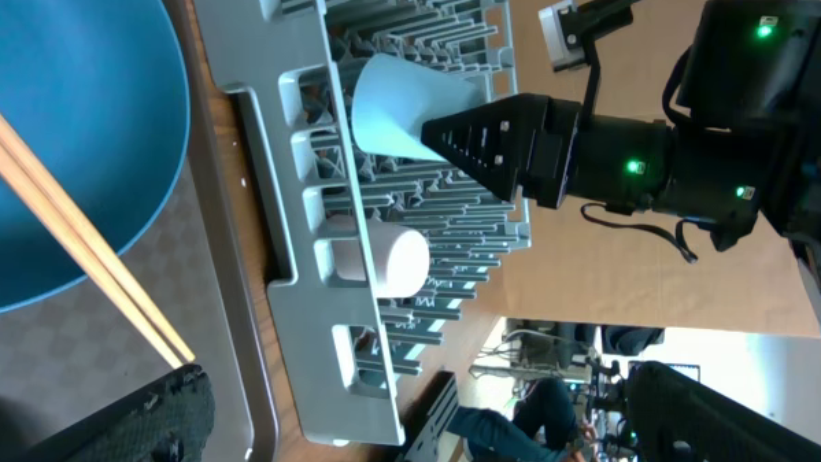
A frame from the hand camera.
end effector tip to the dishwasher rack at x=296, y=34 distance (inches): 10.2
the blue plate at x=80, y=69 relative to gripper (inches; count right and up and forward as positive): (-7.1, 1.8, 7.0)
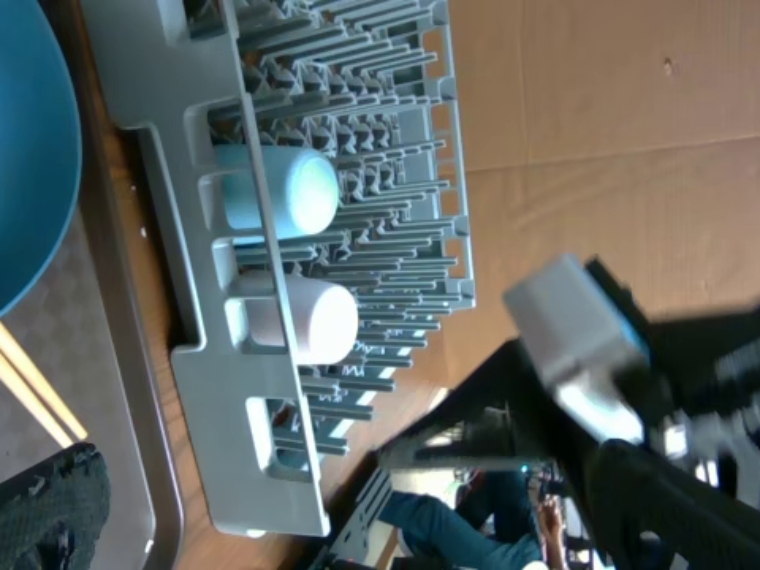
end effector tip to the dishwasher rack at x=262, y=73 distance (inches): 16.2
